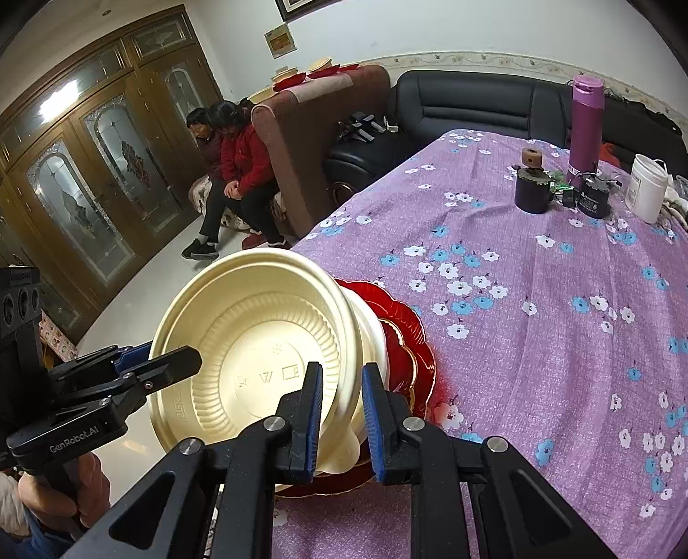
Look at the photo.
> Now determine: pixel 341,236 or pixel 348,313, which is farther from the camera?
Pixel 341,236
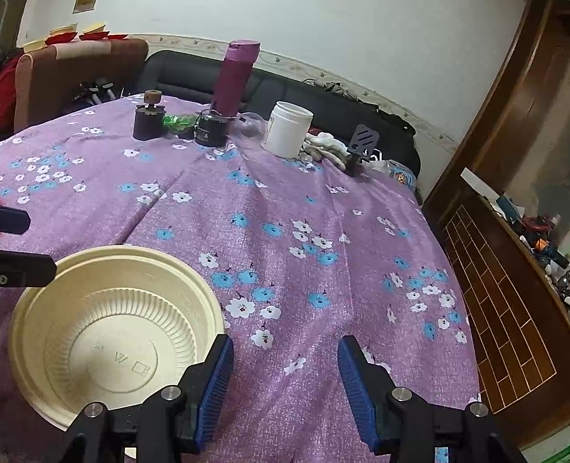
> Now determine: pixel 507,304 or pixel 156,335, which is farther from the camera?
Pixel 507,304
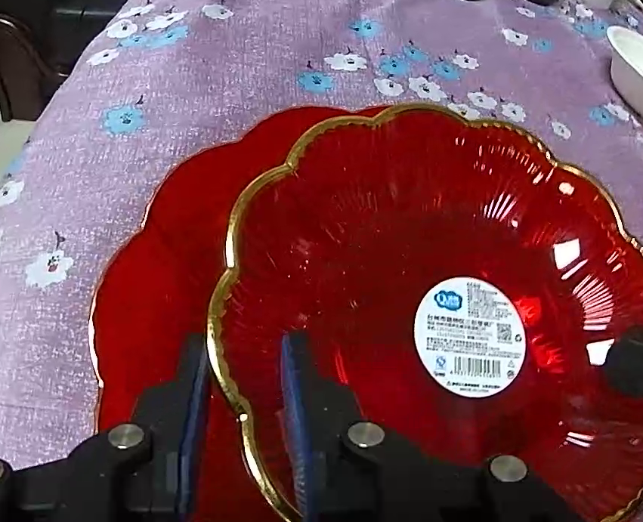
> Now determine: pixel 251,415 or pixel 505,359, which is farther from the camera?
Pixel 505,359
